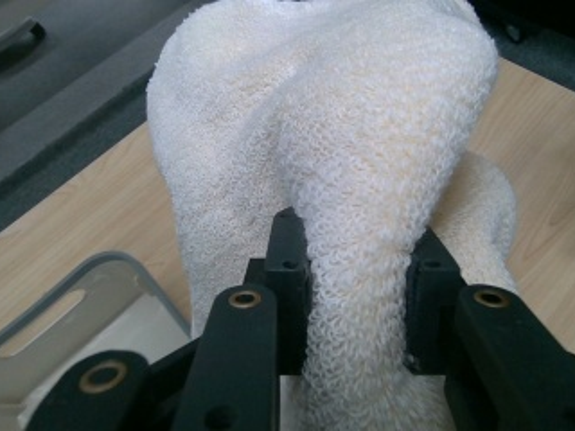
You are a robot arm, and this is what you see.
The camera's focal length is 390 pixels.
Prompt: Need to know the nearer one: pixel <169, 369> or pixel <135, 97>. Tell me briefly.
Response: Pixel <169, 369> is closer.

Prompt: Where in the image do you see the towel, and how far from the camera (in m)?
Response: <345, 180>, 0.09m

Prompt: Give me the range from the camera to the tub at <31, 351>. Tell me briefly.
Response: I'd say 0.35m.

